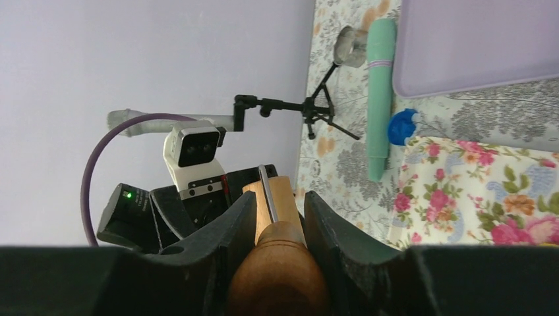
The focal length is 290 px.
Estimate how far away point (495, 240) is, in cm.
27.1
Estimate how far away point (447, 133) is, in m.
0.333
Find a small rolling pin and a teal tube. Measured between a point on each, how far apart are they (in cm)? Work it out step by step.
Small rolling pin: pixel (278, 282), depth ≈ 7.8 cm
Teal tube: pixel (381, 37), depth ≈ 40.7 cm
Offset in the image plane ≈ 25.5 cm
Depth offset = 40.7 - 7.8 = 32.9 cm
Straight-line distance = √(offset in the image plane² + depth offset²) = √(25.5² + 32.9²) = 41.6 cm
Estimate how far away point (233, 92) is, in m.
0.776
